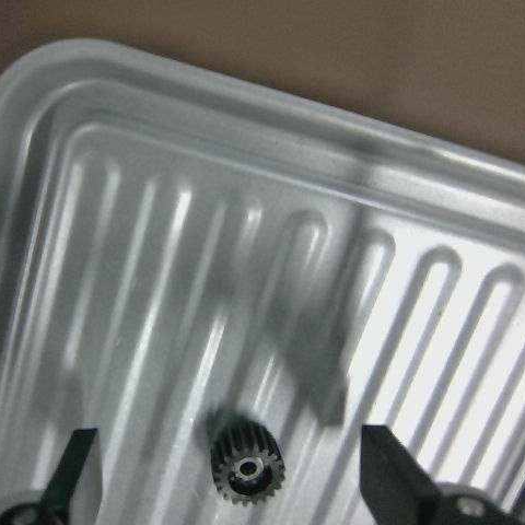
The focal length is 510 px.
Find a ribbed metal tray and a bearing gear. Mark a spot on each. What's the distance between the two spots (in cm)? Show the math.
Ribbed metal tray: at (191, 245), depth ≈ 14.3 cm
Bearing gear: at (245, 454), depth ≈ 14.6 cm
Gap across the image ≈ 6.2 cm
Depth gap = 14.6 - 14.3 = 0.3 cm
Total distance = √(gap across the image² + depth gap²) = √(6.2² + 0.3²) = 6.2 cm
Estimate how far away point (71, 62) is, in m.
0.12
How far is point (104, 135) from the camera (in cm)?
13.6
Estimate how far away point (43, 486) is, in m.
0.16
